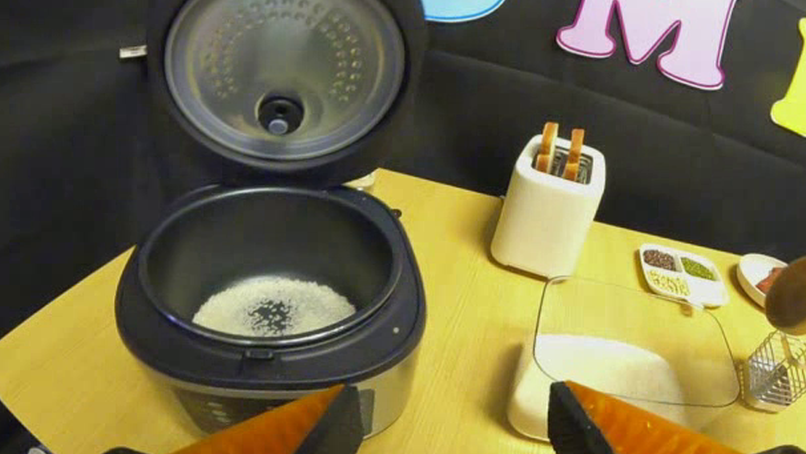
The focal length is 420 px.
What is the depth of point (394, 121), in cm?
37.5
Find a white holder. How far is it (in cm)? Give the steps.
Pixel: (547, 213)
Endpoints: (507, 194), (592, 220)
Span in pixels = √((592 - 507)² + (220 - 194)²) = 89 px
Real span ≈ 12.1 cm
Distance from the camera = focal length × real span / span in pixels = 420 × 12.1 / 89 = 57.1 cm
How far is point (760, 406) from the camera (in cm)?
36.0
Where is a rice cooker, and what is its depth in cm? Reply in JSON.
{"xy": [270, 304], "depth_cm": 36.9}
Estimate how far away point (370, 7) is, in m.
0.289
